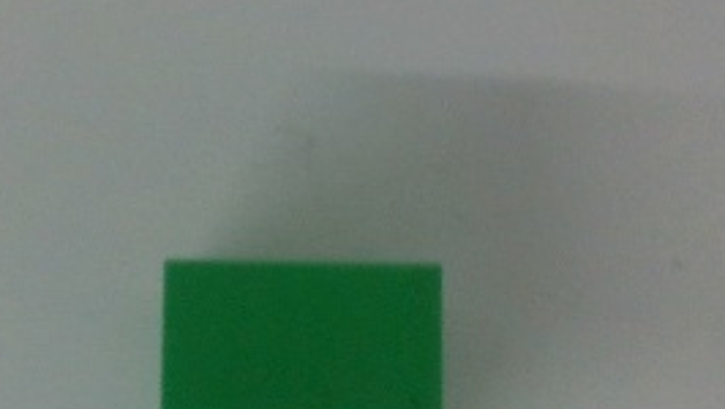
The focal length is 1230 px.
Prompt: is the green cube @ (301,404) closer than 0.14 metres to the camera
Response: No.

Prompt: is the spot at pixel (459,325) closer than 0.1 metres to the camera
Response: No.

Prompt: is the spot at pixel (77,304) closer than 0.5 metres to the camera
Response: Yes.

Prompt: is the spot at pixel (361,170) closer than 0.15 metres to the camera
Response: No.

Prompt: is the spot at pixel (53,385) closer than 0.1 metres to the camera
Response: No.

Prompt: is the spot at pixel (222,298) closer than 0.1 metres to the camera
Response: No.

